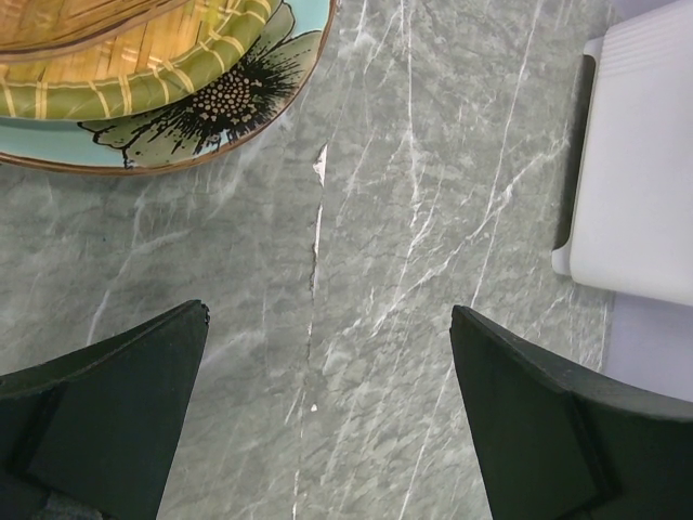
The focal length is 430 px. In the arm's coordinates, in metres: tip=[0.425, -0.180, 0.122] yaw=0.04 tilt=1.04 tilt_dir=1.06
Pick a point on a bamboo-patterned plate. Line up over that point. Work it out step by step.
Bamboo-patterned plate: at (186, 132)
Going straight down, the gripper lands at: (204, 285)
Error right in the picture: about -0.034 m
Error up in the picture: about 0.064 m
Picture right, in the arm's axes = (cos(yaw), sin(yaw)) = (cos(0.04), sin(0.04)) = (0.999, 0.040)
Picture up, in the arm's axes = (-sin(yaw), cos(yaw)) = (-0.040, 0.999)
Move = error right * picture right + error up * picture up = -0.034 * (0.999, 0.040) + 0.064 * (-0.040, 0.999) = (-0.037, 0.063) m
Target = tip + move = (0.425, -0.180) + (-0.037, 0.063) = (0.388, -0.117) m
Length of the move = sqrt((-0.037)^2 + 0.063^2) = 0.073 m
Lined up already (within 0.02 m)? 0.073 >= 0.02, so no
